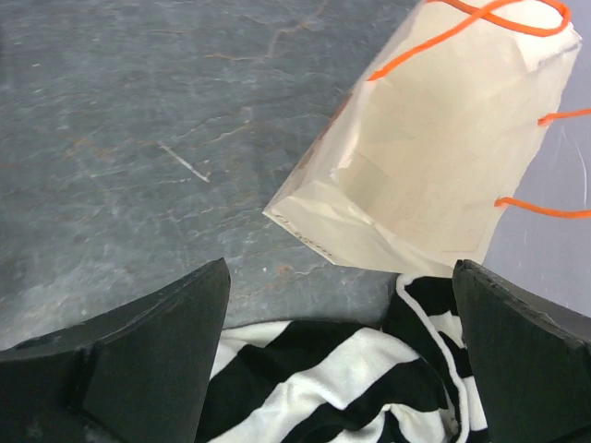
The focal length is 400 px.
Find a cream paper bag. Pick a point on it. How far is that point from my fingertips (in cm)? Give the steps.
Where the fingertips would meet: at (340, 267), depth ≈ 15.0 cm
Cream paper bag: at (423, 149), depth ≈ 25.0 cm
Forward = object depth - fingertip depth = 25.0 - 15.0 = 10.0 cm
Right of the fingertips ≈ 5.1 cm
Down from the fingertips ≈ -6.2 cm
Distance = √(forward² + right² + down²) = √(10.0² + 5.1² + (-6.2)²) = 12.8 cm
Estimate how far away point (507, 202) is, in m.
0.269
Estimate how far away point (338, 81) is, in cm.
52.5
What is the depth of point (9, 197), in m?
0.397
